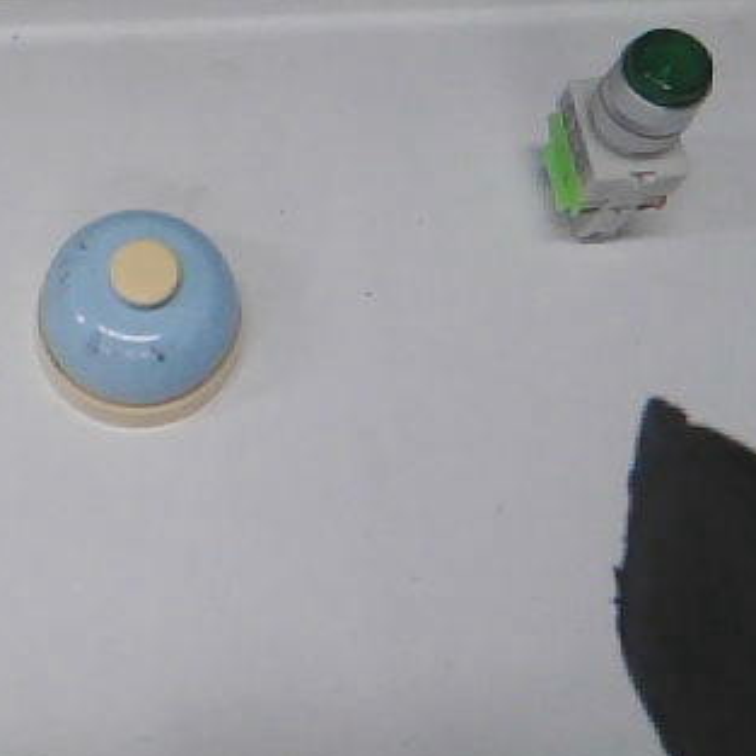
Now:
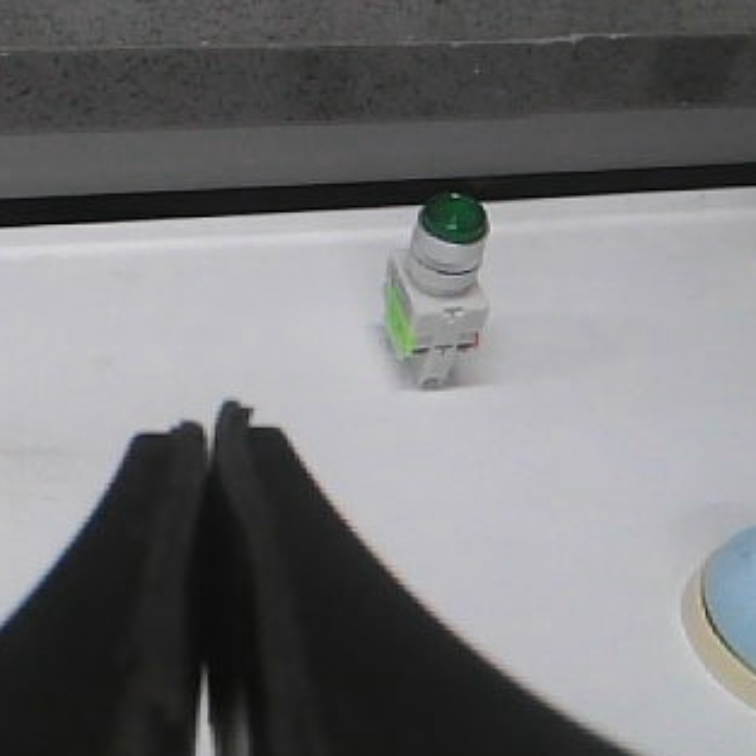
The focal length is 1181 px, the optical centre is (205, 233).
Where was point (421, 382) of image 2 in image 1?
[581, 236]
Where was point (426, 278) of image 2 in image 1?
[615, 135]
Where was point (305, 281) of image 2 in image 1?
[449, 82]
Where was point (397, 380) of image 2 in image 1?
[550, 227]
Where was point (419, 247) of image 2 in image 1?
[611, 95]
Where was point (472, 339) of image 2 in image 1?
[656, 200]
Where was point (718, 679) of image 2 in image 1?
out of view
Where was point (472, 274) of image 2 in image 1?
[675, 136]
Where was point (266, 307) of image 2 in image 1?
[400, 120]
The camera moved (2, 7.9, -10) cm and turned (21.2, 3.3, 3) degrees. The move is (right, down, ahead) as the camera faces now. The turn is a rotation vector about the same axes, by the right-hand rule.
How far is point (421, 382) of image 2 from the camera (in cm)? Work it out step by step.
Match in image 1: (581, 236)
Lens distortion: small
With the camera's turn undone = (581, 236) rotated by (-21.2, -3.3, -3) degrees = (542, 670)
Shift in y = 670 - 382 = 288 px
Pixels from centre = 670 - 233 = 437 px
Depth = (focal length × move down - pixels from centre × move ahead) / shift = (1181 × 7.9 - 437 × (-10)) / 288 = (9329.9 - (-4370)) / 288 = 13699.9 / 288 = 47.6 cm
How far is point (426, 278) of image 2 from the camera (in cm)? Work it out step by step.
Match in image 1: (615, 135)
Lens distortion: small
With the camera's turn undone = (615, 135) rotated by (-21.2, -3.3, -3) degrees = (558, 559)
Shift in y = 559 - 278 = 281 px
Pixels from centre = 559 - 233 = 326 px
Depth = (focal length × move down - pixels from centre × move ahead) / shift = (1181 × 7.9 - 326 × (-10)) / 281 = (9329.9 - (-3260)) / 281 = 12589.9 / 281 = 44.8 cm
